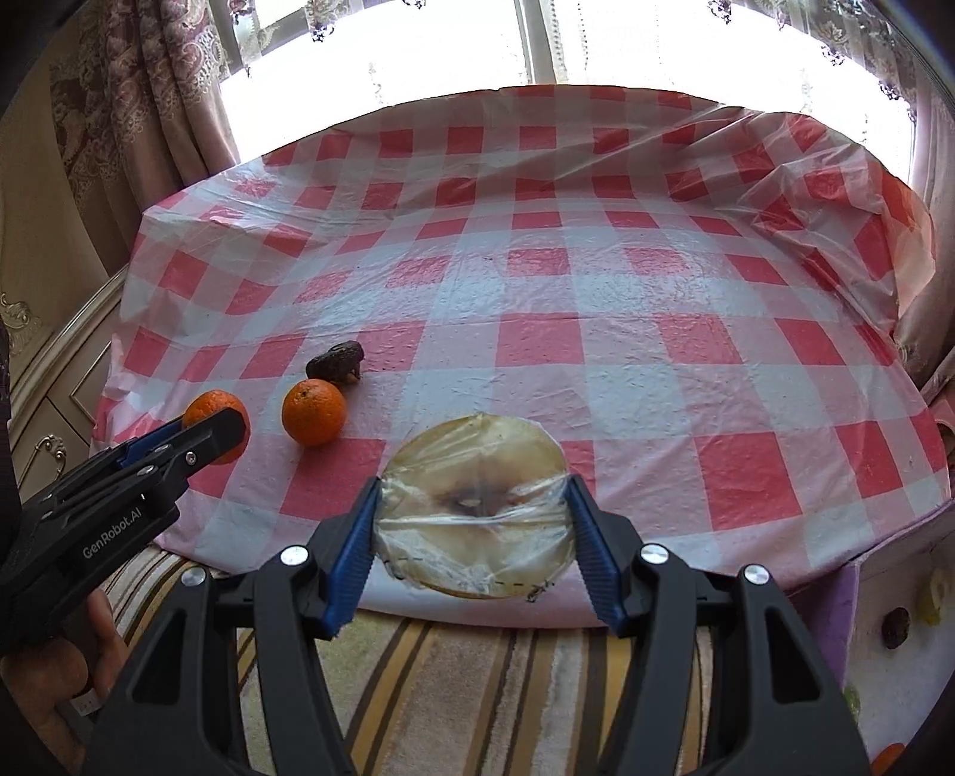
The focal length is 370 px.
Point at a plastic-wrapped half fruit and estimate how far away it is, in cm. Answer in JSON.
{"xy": [472, 518], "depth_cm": 10.0}
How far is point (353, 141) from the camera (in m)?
0.493
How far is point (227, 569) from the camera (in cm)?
15.7
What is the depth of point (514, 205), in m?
0.442
